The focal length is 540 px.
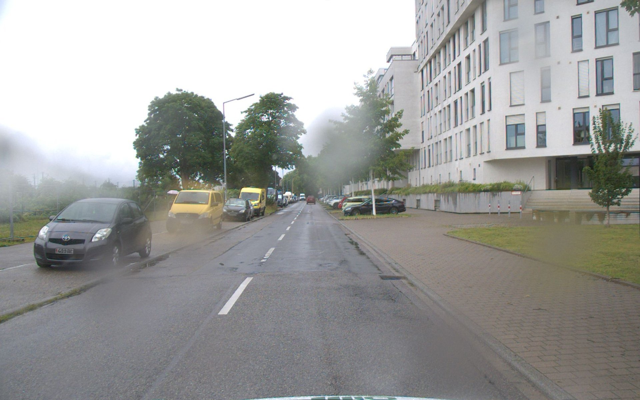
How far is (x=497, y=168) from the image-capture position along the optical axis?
40880 millimetres

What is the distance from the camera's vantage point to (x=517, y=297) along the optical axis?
24.6 feet

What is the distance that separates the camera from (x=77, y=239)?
11.5 meters

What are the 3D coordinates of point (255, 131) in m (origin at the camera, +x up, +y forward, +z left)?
(7.10, 61.30, 7.99)

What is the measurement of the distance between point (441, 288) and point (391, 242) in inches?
311

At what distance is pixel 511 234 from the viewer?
1679cm

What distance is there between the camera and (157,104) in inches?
2890

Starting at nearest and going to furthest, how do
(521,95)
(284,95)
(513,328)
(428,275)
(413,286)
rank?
1. (513,328)
2. (413,286)
3. (428,275)
4. (521,95)
5. (284,95)

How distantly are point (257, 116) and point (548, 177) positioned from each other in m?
34.1

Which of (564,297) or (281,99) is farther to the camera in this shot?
(281,99)

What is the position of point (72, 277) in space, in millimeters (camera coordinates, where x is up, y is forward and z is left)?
(-1512, 10634, 4991)

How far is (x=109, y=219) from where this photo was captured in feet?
39.8

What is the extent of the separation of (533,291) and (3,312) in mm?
7479

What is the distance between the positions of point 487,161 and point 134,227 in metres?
33.1

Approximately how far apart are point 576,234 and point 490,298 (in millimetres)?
10335

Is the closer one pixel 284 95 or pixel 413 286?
pixel 413 286

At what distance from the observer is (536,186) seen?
39.1m

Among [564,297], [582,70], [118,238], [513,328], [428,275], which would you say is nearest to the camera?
[513,328]

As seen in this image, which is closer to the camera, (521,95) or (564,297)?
(564,297)

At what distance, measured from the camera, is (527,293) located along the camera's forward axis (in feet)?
25.4

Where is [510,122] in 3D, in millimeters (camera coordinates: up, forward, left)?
(5039, 38459, -13221)

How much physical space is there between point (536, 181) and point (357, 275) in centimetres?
3269

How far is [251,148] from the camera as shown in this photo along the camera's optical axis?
61295 millimetres
